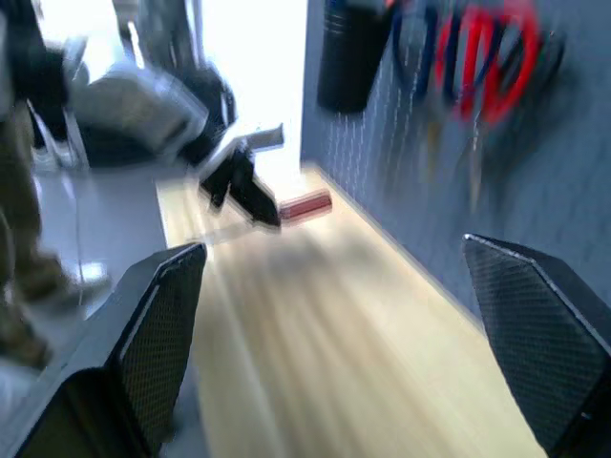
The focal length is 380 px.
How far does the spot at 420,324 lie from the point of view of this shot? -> around 40 cm
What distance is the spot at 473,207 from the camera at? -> around 38 cm
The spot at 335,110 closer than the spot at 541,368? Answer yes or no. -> no
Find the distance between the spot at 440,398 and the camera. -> around 33 cm
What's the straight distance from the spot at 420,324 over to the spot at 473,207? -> around 14 cm
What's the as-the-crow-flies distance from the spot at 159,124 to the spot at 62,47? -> around 10 cm
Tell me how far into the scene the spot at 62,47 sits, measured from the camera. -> around 31 cm
